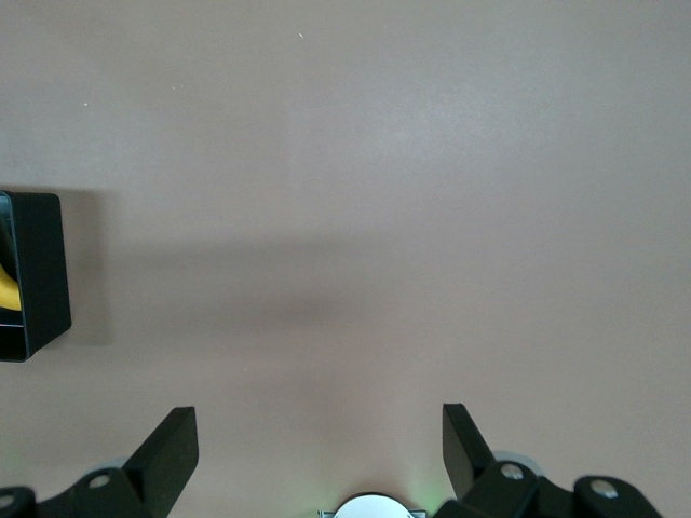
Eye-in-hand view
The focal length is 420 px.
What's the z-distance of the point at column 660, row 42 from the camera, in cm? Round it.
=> 55 cm
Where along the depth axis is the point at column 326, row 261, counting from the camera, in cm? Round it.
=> 64 cm
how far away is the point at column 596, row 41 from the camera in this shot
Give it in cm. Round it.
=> 56 cm
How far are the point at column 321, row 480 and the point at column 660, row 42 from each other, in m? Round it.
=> 0.84 m
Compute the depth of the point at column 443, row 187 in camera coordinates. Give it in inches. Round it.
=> 24 in
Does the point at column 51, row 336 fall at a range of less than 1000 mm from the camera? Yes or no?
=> yes
